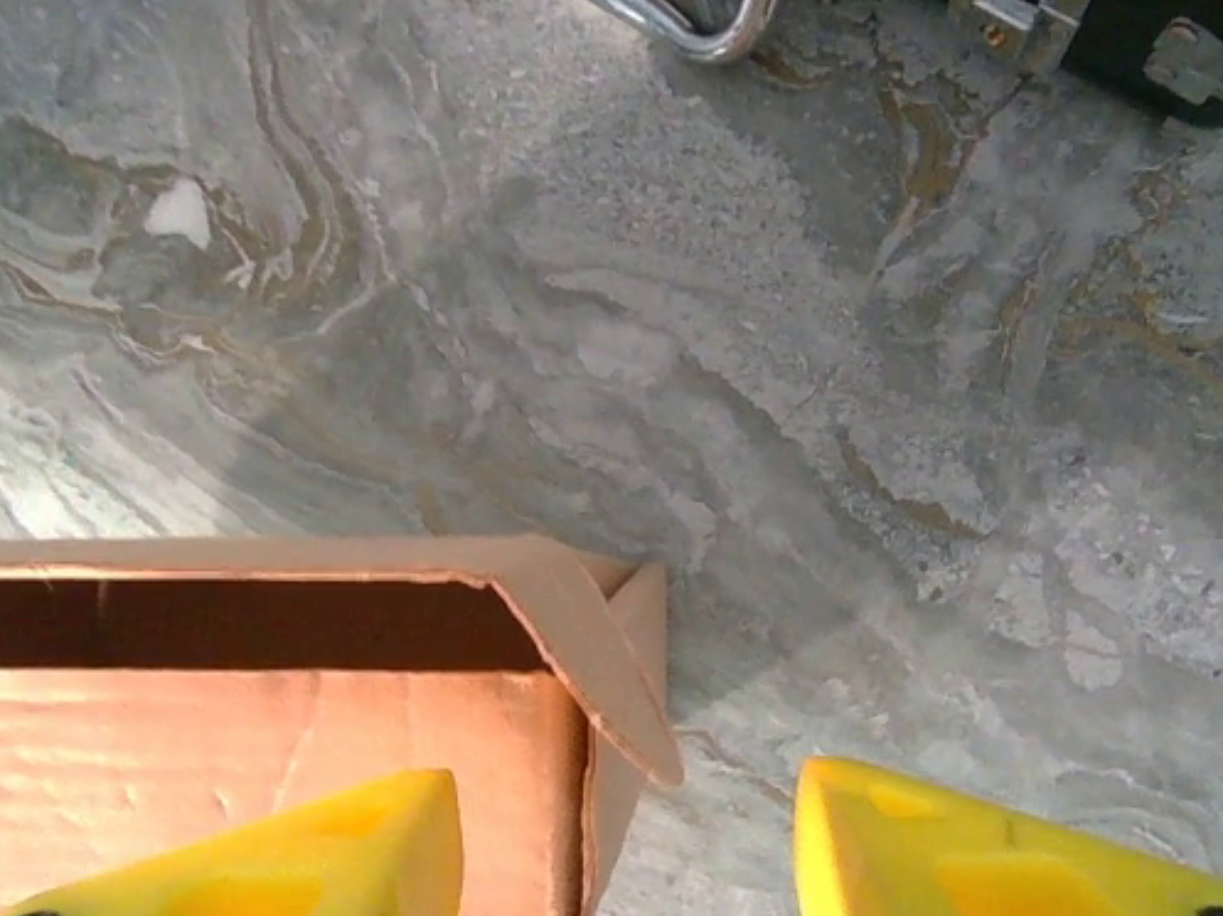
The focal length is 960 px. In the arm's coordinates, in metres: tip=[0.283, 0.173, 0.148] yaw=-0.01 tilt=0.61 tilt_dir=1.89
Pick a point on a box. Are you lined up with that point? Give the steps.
Box: pixel (55, 715)
Going straight down, the gripper lands at: (753, 674)
Gap right in the image: about -0.088 m
Gap up in the image: about 0.004 m
Image right, in the arm's axes = (cos(yaw), sin(yaw)) = (cos(-0.01), sin(-0.01)) = (1.000, -0.010)
Image up, in the arm's axes = (-sin(yaw), cos(yaw)) = (0.010, 1.000)
Move = gap right * image right + gap up * image up = -0.088 * (1.000, -0.010) + 0.004 * (0.010, 1.000) = (-0.088, 0.005) m
New position = tip + move = (0.283, 0.173) + (-0.088, 0.005) = (0.195, 0.178) m
Distance to move = sqrt((-0.088)^2 + 0.005^2) = 0.088 m
Lined up (within 0.02 m)? 0.088 >= 0.02, so no
